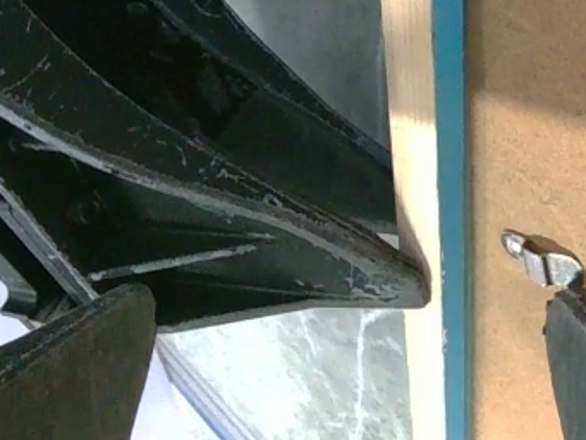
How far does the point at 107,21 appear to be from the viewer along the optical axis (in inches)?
7.03

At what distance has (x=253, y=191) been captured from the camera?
156mm

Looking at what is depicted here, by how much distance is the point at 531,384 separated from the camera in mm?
170

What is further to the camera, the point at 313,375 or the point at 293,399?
the point at 293,399

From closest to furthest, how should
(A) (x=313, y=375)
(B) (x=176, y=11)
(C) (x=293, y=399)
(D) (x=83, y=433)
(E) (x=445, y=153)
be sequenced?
(D) (x=83, y=433) < (E) (x=445, y=153) < (B) (x=176, y=11) < (A) (x=313, y=375) < (C) (x=293, y=399)

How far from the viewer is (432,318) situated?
18.1 cm

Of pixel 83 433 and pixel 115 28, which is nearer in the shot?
pixel 83 433

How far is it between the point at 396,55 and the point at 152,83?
69mm

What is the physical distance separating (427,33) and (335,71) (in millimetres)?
72

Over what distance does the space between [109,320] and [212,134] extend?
7.1 centimetres

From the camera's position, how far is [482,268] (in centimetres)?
16.5

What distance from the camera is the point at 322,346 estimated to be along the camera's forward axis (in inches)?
12.59

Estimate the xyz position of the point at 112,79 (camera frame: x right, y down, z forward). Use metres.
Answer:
(-0.043, -0.034, 0.185)

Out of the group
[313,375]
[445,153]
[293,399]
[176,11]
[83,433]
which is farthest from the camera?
[293,399]

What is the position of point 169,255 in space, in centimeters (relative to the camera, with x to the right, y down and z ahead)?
(-2.7, 0.8, 17.3)

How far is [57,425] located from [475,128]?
9.0 cm

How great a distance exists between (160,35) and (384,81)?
55 mm

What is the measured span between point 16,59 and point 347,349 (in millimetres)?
186

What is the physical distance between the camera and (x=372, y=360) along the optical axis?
0.912 feet

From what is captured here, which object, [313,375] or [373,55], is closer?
[373,55]

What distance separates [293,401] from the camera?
15.77 inches

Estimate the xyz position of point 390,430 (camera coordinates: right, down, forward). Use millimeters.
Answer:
(39, 84, 296)

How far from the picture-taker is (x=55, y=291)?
7.46 inches
